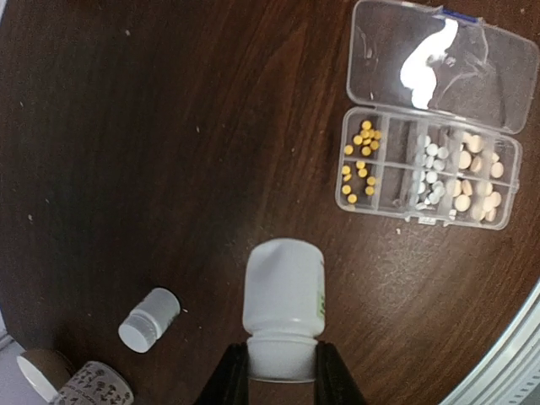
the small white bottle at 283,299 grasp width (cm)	2.8
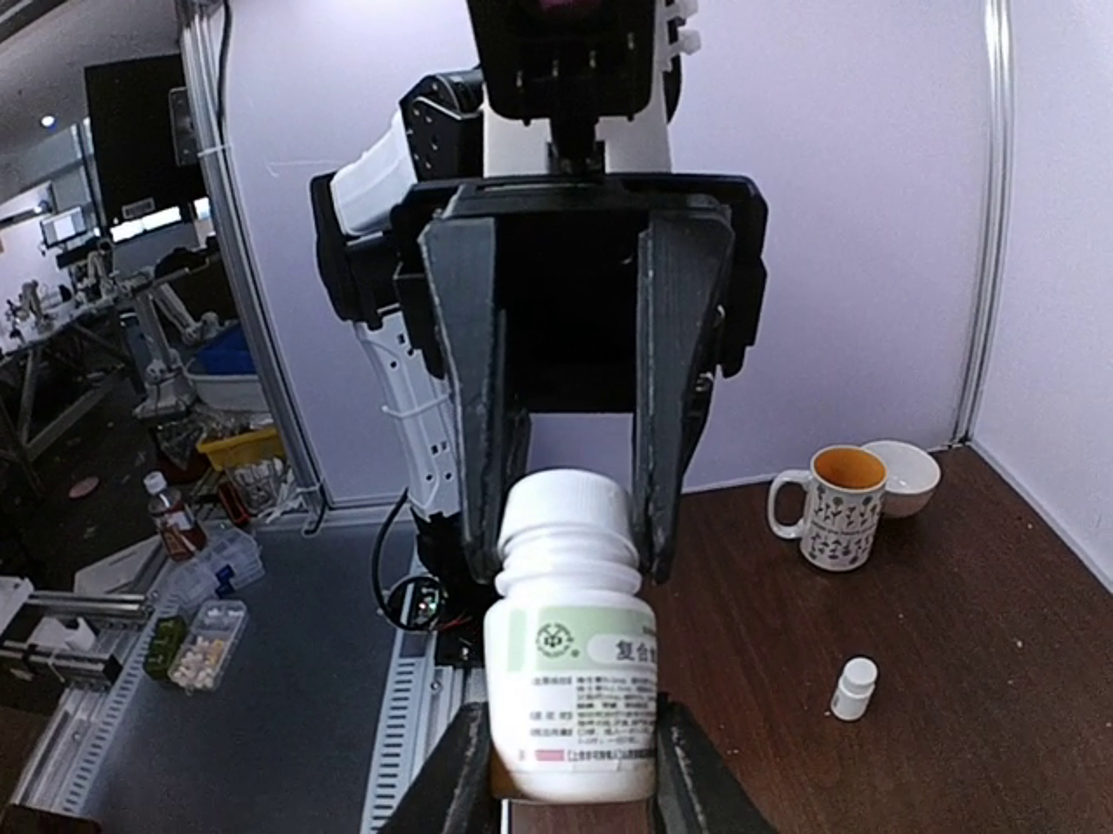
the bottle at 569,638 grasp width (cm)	2.7
